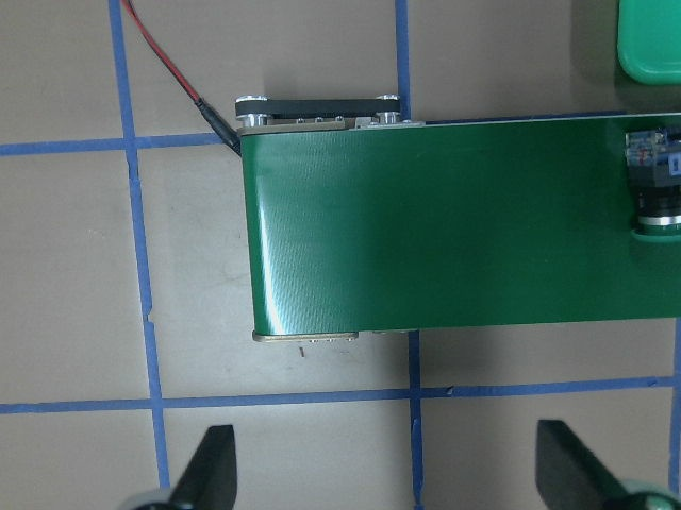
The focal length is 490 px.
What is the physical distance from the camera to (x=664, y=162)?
330 millimetres

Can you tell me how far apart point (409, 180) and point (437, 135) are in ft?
0.12

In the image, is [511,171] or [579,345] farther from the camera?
[579,345]

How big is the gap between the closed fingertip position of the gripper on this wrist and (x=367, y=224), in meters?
0.22

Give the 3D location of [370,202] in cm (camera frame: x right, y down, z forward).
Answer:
(2.0, -4.0, 35.9)

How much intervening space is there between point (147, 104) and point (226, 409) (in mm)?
282

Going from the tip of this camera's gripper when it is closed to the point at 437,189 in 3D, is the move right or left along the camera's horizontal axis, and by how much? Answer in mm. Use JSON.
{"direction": "right", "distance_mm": 56}

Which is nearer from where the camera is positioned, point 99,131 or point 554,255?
point 554,255

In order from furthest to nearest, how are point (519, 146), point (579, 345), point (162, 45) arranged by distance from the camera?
point (579, 345) → point (162, 45) → point (519, 146)

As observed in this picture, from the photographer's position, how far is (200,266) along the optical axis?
0.44 metres

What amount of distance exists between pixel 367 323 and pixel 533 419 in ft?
0.67

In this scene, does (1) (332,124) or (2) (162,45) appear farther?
(2) (162,45)

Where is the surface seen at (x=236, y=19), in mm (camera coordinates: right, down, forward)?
(-89, -198, 411)

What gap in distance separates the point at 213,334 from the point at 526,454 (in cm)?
31.1

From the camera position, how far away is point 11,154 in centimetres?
42.9

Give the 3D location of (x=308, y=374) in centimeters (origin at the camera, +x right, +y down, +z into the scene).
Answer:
(-3.2, 10.8, 45.3)

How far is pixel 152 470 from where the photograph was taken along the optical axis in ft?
1.54

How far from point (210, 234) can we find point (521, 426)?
33.4 centimetres

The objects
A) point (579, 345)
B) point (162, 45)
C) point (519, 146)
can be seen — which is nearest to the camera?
point (519, 146)

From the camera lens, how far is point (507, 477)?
0.46 metres

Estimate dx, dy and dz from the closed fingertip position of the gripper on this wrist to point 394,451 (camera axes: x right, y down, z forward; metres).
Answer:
(0.035, 0.125, 0.302)

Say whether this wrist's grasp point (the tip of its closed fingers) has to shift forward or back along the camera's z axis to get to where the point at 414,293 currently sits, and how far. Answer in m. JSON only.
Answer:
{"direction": "forward", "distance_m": 0.207}

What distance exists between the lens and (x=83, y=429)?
18.31 inches

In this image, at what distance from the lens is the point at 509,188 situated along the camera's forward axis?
356 millimetres

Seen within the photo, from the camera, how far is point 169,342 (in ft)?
1.48

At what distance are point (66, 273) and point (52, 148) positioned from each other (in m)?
0.11

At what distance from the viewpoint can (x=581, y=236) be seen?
1.181 ft
